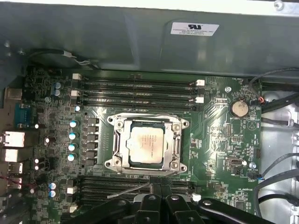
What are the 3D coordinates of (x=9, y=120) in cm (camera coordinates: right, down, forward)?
(-16.6, 0.6, 21.8)

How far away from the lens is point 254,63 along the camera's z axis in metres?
0.19

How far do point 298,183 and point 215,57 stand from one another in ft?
0.69

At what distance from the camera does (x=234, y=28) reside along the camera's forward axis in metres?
0.12

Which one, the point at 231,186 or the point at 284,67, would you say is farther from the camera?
the point at 231,186

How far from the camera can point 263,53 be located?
16.1 cm

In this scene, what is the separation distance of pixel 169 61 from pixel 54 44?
0.12 m

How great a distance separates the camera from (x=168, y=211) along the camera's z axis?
104 mm

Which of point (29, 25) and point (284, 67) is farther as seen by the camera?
point (284, 67)

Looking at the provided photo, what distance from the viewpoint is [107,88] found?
0.24m

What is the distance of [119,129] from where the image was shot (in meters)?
0.23

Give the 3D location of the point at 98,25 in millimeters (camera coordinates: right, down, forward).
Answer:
(-35, -61, 127)

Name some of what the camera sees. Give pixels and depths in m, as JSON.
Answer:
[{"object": "cpu", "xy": [148, 144], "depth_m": 0.229}]

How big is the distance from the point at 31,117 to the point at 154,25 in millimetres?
203

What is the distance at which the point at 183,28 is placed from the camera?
0.415 feet

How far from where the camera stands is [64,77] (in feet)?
0.79

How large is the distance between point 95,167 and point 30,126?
0.329 ft

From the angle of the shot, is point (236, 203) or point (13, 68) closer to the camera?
point (13, 68)
